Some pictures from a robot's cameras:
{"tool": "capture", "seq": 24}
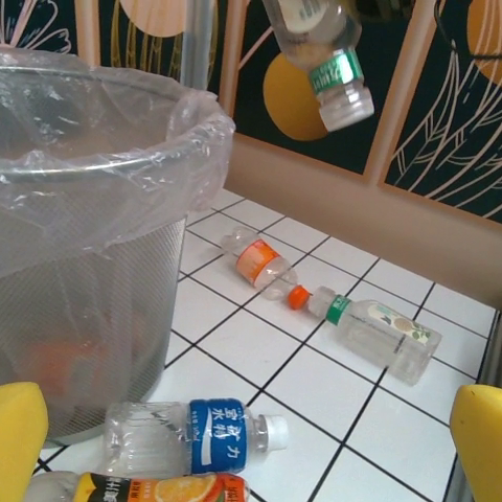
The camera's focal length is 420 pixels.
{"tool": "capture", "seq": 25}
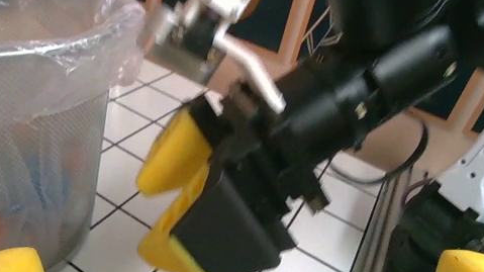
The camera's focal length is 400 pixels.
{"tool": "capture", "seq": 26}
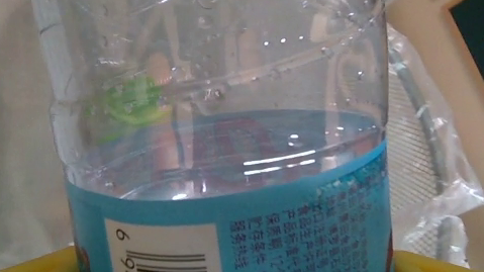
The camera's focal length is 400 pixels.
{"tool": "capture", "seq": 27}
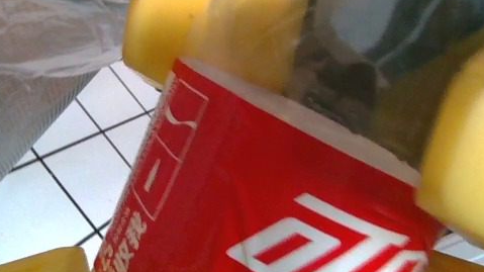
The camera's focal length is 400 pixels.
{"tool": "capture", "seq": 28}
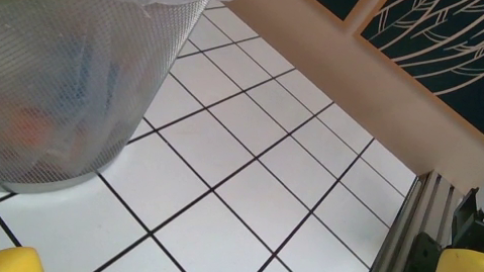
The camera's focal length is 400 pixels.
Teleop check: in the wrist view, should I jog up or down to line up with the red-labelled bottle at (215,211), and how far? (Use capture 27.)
1.3 in up.
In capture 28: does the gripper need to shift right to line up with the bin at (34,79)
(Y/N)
N.
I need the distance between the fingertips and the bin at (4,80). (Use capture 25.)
9.0 in.
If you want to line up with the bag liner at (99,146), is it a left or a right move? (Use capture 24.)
Left.
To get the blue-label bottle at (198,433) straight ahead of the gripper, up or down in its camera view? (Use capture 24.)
Down.
